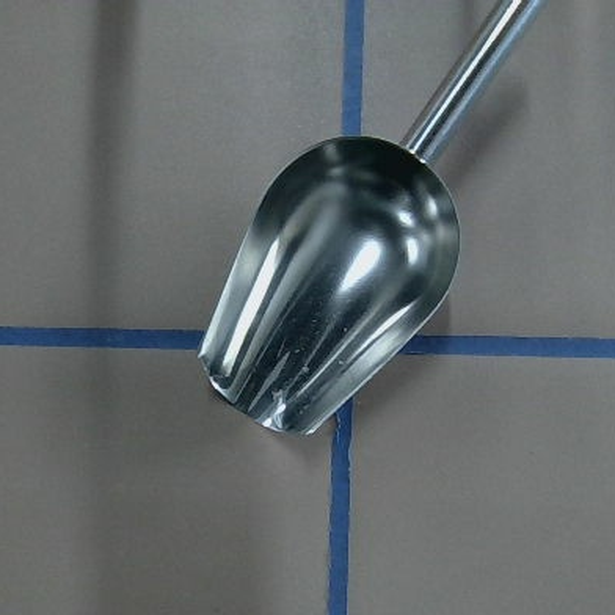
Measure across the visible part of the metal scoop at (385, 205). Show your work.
Physical span ≈ 8.5 cm
Opposite edges: (289, 165), (459, 237)
Span in pixels = sqrt((459 - 289)^2 + (237 - 165)^2) = 185 px
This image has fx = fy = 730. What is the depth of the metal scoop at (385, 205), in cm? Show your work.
Depth = focal length * physical span / span in pixels = 730 * 8.5 / 185 = 33.5 cm
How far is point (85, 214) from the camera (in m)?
0.382
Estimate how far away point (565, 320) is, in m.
0.364
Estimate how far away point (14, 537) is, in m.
0.378
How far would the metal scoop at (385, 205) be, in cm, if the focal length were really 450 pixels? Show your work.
Depth = focal length * physical span / span in pixels = 450 * 8.5 / 185 = 20.7 cm
